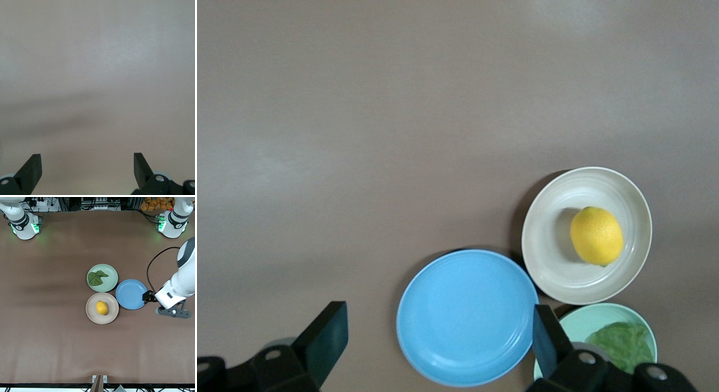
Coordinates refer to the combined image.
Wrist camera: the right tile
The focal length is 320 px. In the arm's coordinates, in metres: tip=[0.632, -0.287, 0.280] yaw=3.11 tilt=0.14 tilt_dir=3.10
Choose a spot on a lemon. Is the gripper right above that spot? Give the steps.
Lemon: at (596, 236)
Going straight down, the gripper lands at: (426, 228)
Gap right in the picture ≈ 0.212 m
Gap up in the picture ≈ -0.009 m
Picture right, in the arm's axes = (cos(yaw), sin(yaw)) = (cos(3.11), sin(3.11)) = (-1.000, 0.032)
Picture up, in the arm's axes = (-sin(yaw), cos(yaw)) = (-0.032, -1.000)
Move = gap right × picture right + gap up × picture up = 0.212 × (-1.000, 0.032) + (-0.009) × (-0.032, -1.000) = (-0.212, 0.016) m
New position = tip + move = (0.632, -0.287) + (-0.212, 0.016) = (0.420, -0.271) m
Distance to move = √((-0.212)² + 0.016²) = 0.213 m
Lined up (within 0.02 m)? 0.213 ≥ 0.02, so no
